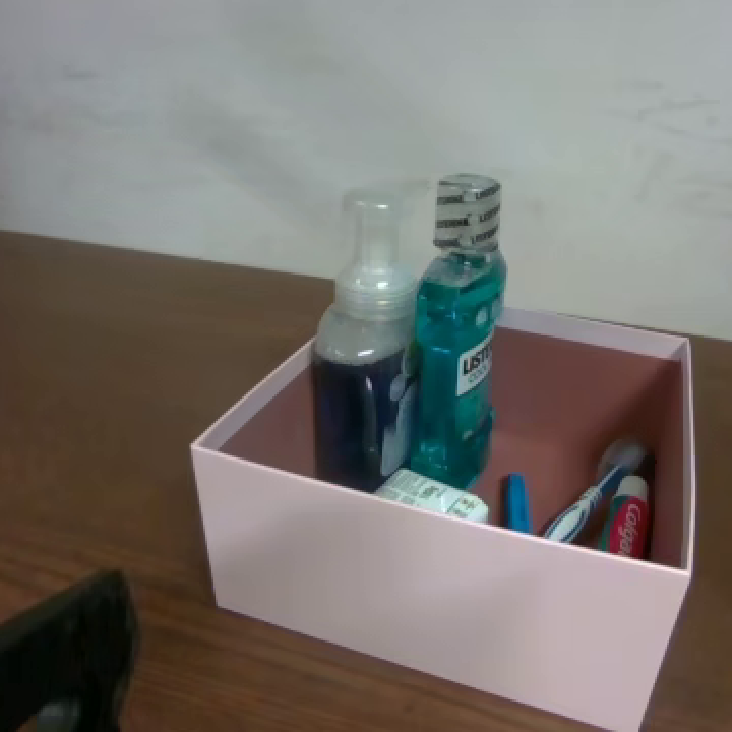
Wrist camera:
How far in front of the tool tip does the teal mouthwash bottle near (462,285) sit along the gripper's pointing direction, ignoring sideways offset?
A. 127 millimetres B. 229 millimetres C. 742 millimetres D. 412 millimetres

B

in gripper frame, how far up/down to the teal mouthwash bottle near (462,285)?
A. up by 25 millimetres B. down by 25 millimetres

B

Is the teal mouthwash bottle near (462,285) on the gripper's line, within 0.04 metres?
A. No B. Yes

B

